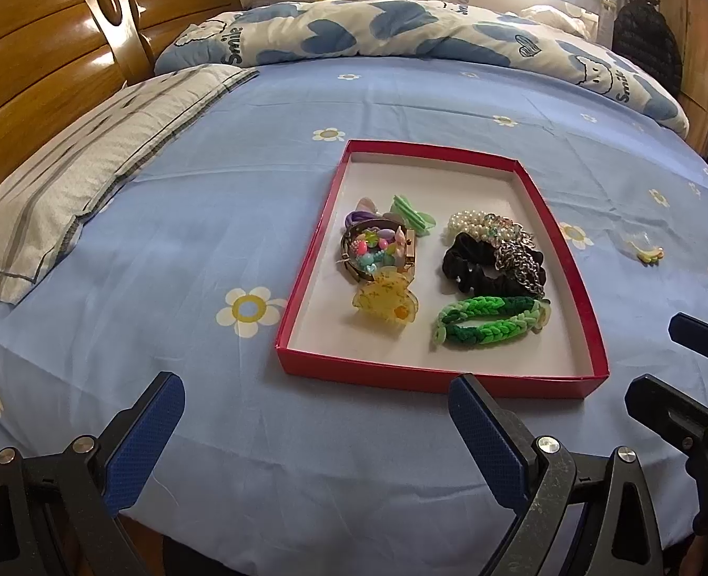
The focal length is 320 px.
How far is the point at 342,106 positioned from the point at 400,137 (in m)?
0.151

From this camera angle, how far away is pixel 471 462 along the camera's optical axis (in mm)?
155

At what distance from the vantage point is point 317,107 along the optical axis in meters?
0.491

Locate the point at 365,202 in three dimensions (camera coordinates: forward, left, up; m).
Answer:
(0.282, -0.011, 0.076)

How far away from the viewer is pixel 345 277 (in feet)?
0.805

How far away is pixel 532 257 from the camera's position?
23.4 centimetres

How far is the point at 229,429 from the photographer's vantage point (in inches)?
6.55

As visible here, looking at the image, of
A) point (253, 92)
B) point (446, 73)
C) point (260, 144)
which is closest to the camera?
point (260, 144)

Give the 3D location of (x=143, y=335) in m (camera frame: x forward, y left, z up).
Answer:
(0.205, 0.156, -0.036)

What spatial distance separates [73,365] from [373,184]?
0.336 metres

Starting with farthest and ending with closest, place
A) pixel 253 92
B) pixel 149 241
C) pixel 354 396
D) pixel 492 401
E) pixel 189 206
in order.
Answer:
1. pixel 253 92
2. pixel 189 206
3. pixel 149 241
4. pixel 354 396
5. pixel 492 401

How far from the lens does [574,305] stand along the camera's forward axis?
0.690ft

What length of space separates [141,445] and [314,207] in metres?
0.268

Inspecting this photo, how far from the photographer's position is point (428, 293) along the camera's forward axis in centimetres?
23.7

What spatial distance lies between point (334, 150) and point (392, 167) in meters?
0.080

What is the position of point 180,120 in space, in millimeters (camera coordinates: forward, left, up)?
(473, 307, 307)

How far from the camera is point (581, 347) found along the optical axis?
0.192 m

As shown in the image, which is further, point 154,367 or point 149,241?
point 149,241

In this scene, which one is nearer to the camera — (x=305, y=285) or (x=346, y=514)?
(x=346, y=514)

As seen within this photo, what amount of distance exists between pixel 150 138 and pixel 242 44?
19.36 inches

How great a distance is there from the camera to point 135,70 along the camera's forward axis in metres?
0.667

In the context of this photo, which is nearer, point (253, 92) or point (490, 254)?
point (490, 254)

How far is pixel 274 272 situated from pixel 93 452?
7.94 inches
